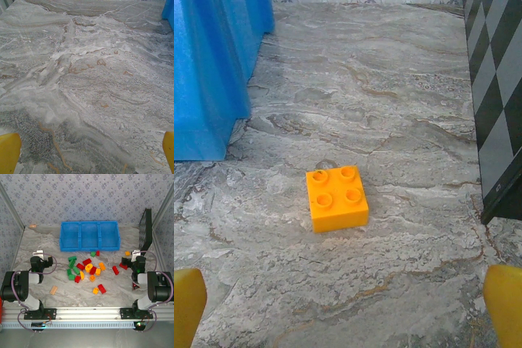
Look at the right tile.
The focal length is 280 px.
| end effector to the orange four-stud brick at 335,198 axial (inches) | 2.7 |
